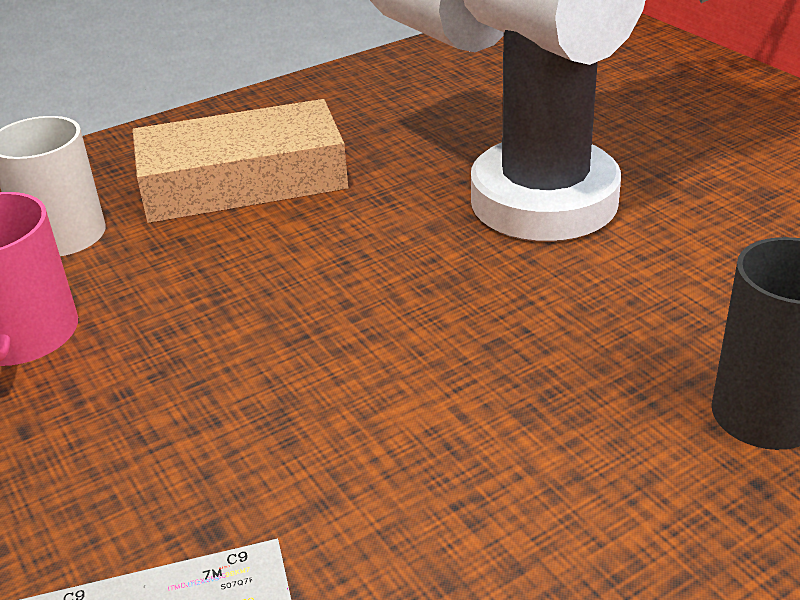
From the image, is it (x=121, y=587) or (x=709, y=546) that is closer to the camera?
(x=121, y=587)

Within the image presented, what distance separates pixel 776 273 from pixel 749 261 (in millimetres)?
26

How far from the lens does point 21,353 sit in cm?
72.1

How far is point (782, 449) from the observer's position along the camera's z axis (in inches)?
24.50

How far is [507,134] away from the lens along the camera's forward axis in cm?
80.8

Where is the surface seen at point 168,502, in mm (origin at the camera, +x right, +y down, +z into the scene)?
(-139, 122, 613)

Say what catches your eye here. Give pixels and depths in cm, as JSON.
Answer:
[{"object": "box", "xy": [238, 160], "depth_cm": 85.5}]

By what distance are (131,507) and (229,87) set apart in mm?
2195

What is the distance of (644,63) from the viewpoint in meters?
1.076

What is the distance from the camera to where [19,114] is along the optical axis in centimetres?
261.0

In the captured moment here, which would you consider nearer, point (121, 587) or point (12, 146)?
point (121, 587)

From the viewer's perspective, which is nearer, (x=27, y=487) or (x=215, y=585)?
(x=215, y=585)

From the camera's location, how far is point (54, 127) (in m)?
0.839

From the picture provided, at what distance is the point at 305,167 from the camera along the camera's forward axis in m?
0.875

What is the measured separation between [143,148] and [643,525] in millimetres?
535

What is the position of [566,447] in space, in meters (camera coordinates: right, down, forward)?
(0.103, 0.092, 0.633)

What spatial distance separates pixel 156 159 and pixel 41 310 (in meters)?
0.200

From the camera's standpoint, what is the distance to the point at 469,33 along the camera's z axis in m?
0.834
